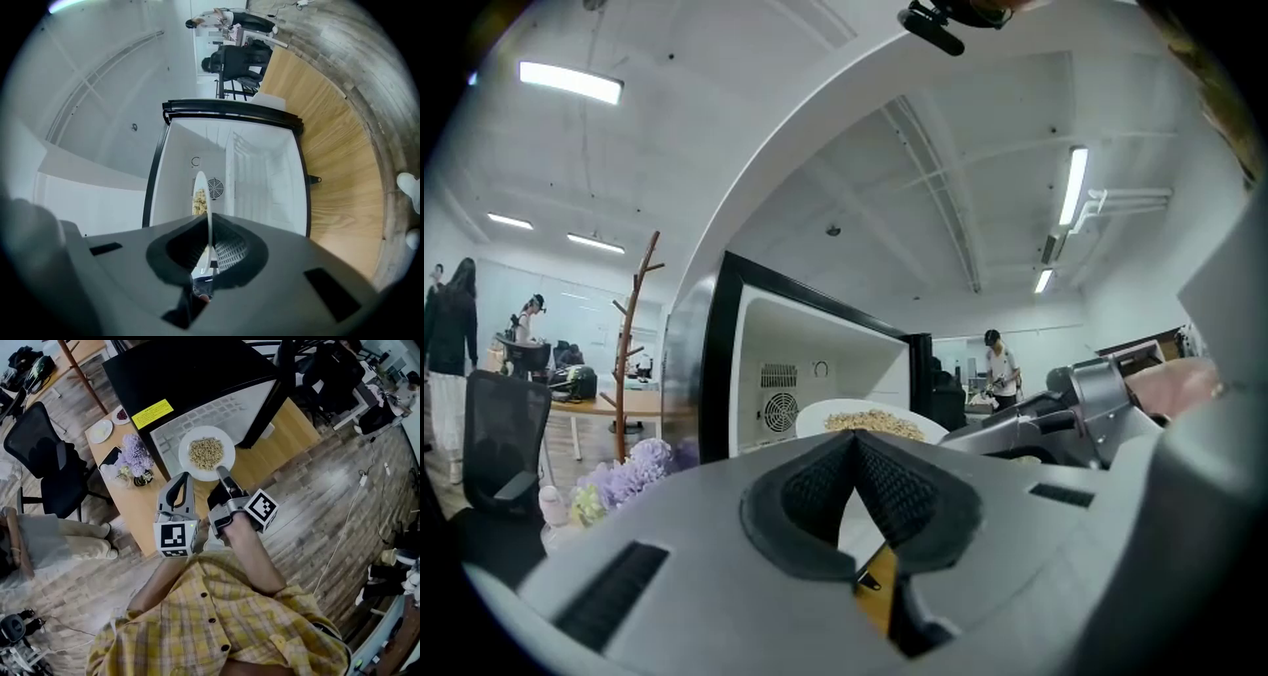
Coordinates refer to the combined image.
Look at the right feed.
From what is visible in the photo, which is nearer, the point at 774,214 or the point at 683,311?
the point at 683,311

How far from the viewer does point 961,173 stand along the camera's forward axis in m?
1.71

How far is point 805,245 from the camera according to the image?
3.16 meters

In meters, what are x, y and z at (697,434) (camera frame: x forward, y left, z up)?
(0.108, 0.102, -0.068)

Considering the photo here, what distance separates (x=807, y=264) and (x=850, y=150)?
7.524 feet

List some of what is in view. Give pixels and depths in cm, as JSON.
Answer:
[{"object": "plate", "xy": [866, 420], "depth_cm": 18.2}]

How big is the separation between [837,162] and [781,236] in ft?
4.93

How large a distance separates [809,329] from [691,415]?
0.17m

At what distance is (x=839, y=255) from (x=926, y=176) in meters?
2.07

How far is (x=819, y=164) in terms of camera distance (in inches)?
71.86

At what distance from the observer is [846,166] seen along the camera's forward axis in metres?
1.85

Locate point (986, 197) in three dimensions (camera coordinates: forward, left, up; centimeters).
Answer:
(199.3, -182.2, 181.2)

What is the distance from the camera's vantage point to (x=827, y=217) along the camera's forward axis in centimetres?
261.0

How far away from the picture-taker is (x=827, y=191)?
220.6 centimetres

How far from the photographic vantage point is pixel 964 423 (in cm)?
138.8

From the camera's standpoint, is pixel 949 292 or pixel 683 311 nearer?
pixel 683 311

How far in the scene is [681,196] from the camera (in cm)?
182.4

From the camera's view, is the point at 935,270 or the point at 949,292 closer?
the point at 935,270
